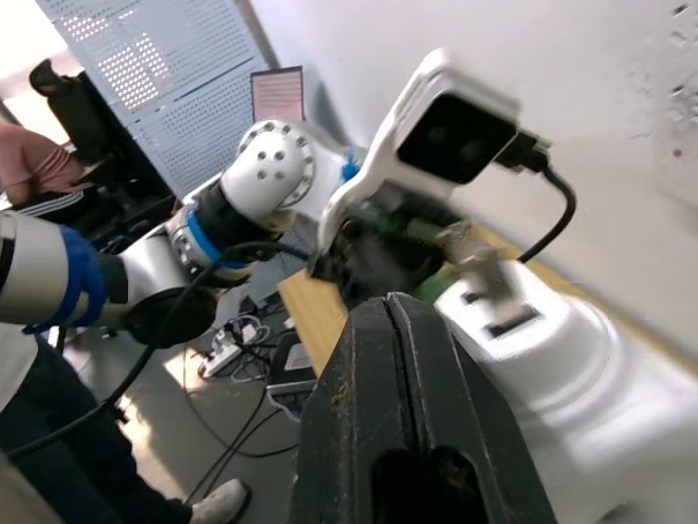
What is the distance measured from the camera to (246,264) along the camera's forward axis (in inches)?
12.94

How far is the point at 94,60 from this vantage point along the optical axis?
4.135ft

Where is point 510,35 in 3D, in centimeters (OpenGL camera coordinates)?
(13.5, 18.9, -37.4)

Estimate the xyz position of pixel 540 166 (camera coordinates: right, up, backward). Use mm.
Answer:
(95, 47, -223)

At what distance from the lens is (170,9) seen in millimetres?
1232

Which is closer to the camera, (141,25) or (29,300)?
(29,300)

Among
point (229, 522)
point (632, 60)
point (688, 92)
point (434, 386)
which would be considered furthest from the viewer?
point (229, 522)

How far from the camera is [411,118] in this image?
18.7 centimetres

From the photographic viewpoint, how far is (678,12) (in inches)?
8.37

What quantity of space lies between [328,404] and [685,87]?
264mm

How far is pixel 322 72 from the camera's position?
0.956 m

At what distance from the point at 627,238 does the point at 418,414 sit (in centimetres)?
38.3

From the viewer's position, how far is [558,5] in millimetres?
311

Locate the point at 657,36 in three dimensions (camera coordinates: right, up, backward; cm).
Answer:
(15.8, 11.6, -22.9)

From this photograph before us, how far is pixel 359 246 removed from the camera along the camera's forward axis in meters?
0.203

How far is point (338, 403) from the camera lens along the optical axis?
0.065m

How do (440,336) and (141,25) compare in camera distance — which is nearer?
(440,336)

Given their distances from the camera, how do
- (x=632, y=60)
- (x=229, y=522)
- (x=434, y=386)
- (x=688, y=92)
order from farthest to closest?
(x=229, y=522) → (x=632, y=60) → (x=688, y=92) → (x=434, y=386)

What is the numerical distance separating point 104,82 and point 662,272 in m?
1.438

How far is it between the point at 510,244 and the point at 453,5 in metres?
0.288

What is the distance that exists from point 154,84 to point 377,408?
58.23 inches

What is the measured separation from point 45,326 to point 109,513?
700 mm

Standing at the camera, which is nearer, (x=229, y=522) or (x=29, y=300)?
(x=29, y=300)
